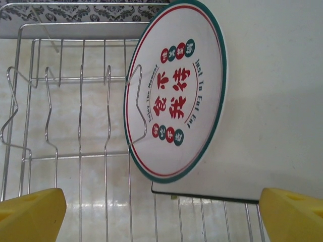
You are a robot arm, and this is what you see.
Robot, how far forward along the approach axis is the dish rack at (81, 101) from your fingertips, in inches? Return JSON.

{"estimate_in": 8.2}

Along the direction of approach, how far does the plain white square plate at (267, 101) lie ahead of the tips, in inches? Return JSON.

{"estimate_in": 2.4}

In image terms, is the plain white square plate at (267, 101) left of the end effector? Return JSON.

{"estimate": false}

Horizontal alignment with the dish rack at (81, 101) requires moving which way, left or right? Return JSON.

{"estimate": "left"}

